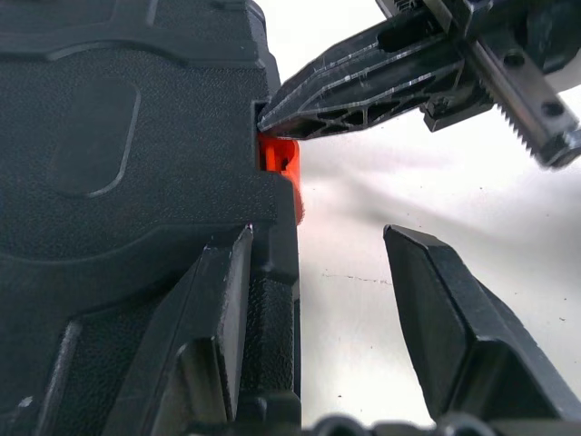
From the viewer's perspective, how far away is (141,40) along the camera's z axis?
0.499 feet

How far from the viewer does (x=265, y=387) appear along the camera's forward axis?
0.084 meters

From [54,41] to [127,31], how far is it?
2.9 cm

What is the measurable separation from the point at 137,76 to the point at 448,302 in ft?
0.447

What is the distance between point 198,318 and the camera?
6.4cm

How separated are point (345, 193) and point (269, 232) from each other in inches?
3.81

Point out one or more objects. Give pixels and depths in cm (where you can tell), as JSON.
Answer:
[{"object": "latch", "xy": [281, 167]}, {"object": "wedge", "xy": [363, 92], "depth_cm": 12.1}]

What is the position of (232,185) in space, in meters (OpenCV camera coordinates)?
(-0.019, -0.011, 0.118)

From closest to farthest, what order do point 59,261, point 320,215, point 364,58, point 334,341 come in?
1. point 59,261
2. point 364,58
3. point 334,341
4. point 320,215

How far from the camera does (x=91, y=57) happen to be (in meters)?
0.145

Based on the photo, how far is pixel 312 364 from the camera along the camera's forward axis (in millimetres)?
140

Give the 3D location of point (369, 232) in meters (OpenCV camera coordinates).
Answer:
(0.040, 0.007, 0.180)

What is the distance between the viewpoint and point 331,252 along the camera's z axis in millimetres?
172

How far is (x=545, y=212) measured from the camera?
198 mm

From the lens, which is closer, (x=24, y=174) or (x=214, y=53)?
(x=24, y=174)

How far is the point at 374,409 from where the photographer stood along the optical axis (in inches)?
5.24

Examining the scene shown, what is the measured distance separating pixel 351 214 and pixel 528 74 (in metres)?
0.100

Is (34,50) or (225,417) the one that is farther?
(34,50)
